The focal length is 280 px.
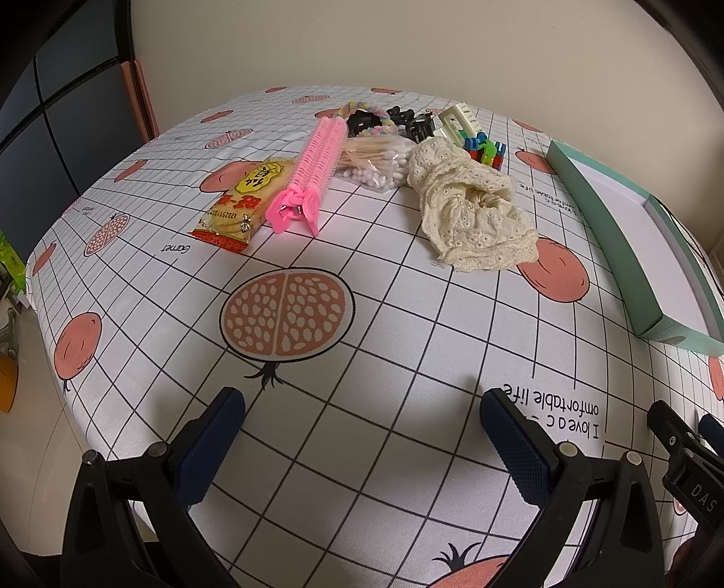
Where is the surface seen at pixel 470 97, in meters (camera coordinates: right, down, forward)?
(0.223, -0.433, 0.405)

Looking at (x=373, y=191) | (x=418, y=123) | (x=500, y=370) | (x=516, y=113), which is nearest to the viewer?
(x=500, y=370)

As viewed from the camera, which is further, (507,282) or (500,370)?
(507,282)

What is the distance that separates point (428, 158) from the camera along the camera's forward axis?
16.7 centimetres

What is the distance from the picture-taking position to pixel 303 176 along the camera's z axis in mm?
162

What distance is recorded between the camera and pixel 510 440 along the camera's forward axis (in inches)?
3.09

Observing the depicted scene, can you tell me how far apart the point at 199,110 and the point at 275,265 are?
1122 mm

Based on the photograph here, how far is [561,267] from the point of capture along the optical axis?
159 mm

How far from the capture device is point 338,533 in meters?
0.081

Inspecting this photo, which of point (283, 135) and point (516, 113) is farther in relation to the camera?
point (516, 113)

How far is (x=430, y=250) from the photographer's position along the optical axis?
0.537 feet

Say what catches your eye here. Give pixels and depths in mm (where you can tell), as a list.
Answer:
- pink clip roller (312, 167): 163 mm
- yellow snack packet (245, 199): 157 mm
- tablecloth (362, 316): 137 mm
- cream lace cloth (471, 208)
- dark cabinet (54, 113)
- cream comb clip (461, 118): 219 mm

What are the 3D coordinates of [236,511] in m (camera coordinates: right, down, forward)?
(-0.051, 0.082, 0.084)

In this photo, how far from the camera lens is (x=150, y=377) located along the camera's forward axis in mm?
115

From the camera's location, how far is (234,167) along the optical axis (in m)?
0.239

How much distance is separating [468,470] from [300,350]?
0.302 feet

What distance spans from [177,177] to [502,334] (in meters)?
0.351

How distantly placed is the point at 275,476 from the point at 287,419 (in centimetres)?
2.6
